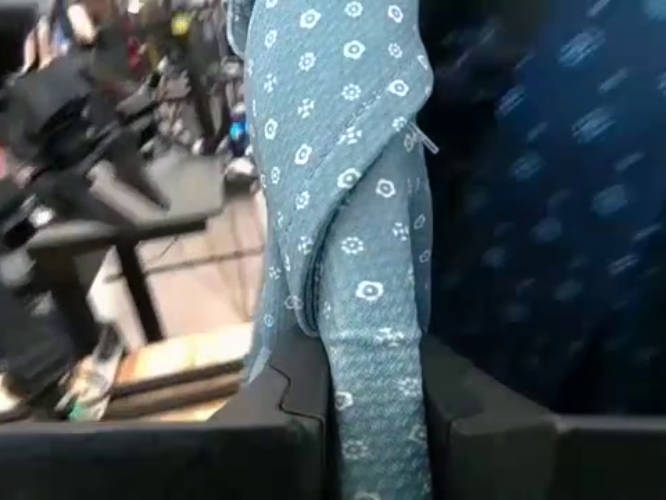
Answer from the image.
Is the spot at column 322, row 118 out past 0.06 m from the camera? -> yes
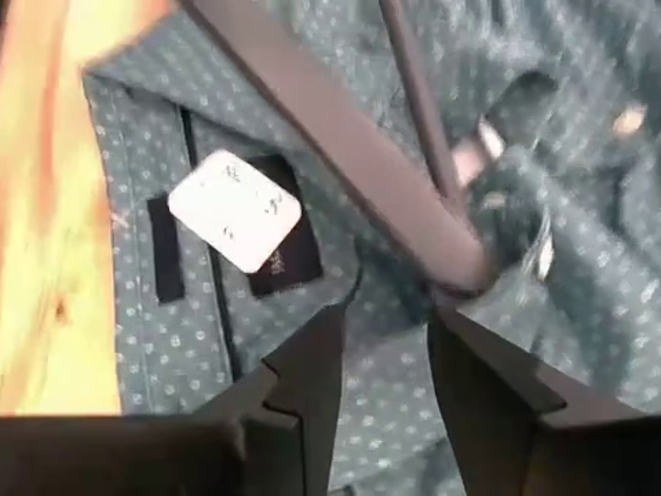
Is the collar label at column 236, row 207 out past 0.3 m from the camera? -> no
